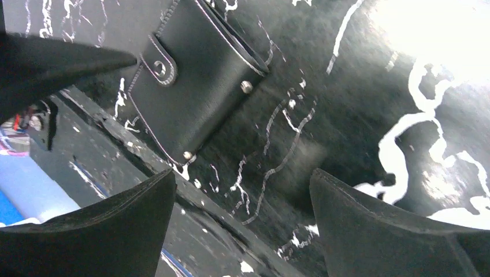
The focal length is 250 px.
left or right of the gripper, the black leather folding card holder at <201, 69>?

left

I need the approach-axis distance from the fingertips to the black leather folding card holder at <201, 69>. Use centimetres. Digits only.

6.0

